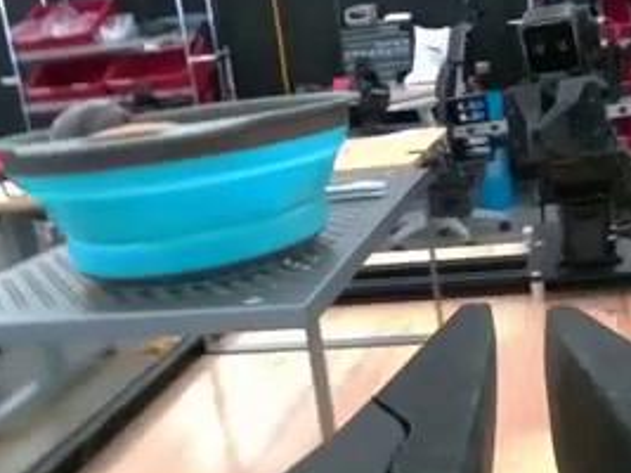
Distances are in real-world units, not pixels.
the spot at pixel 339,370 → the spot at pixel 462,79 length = 3601 millimeters
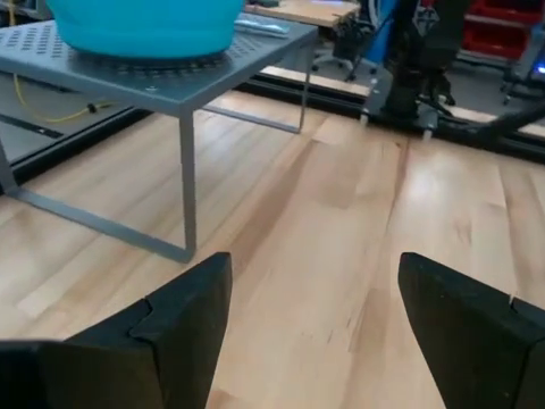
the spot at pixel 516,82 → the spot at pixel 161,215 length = 4237 millimeters
